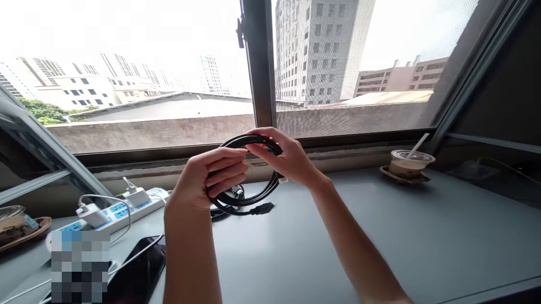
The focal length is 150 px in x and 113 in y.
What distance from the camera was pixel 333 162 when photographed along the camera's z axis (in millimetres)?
589

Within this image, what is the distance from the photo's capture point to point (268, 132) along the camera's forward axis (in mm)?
212

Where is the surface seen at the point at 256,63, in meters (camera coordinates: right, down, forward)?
(-0.037, -0.303, 0.386)

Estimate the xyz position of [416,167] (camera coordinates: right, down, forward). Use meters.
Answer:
(0.431, 0.059, 0.450)

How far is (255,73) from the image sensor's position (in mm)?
396

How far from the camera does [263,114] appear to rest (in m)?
0.461

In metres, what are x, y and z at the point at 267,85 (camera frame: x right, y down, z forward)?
(-0.009, -0.246, 0.416)

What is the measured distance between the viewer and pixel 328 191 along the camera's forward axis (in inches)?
7.94

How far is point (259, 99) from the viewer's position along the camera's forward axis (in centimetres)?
43.5

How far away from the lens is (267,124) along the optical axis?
0.482m

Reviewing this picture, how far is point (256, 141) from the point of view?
0.221m

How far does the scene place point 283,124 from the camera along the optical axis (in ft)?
6.289
